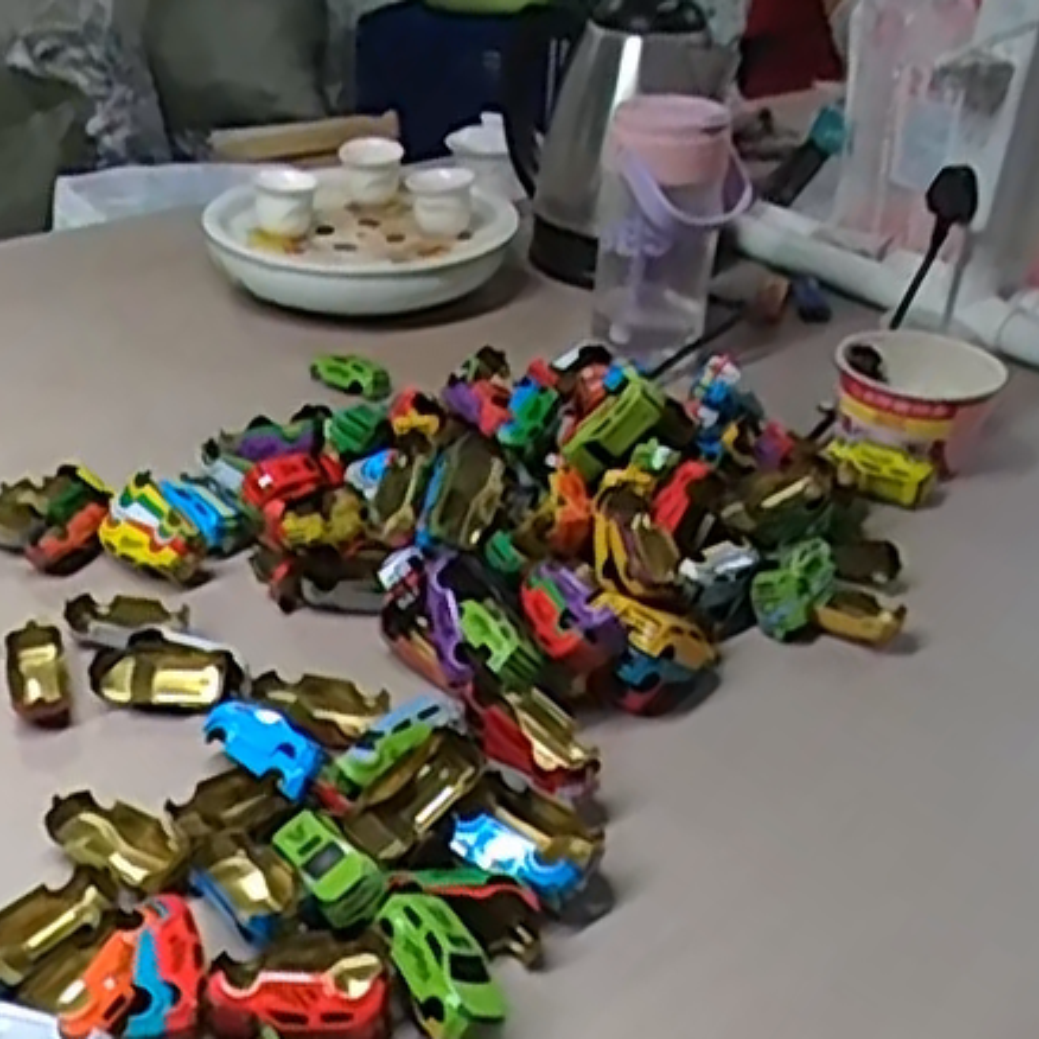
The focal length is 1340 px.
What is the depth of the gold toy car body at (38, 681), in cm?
66.2
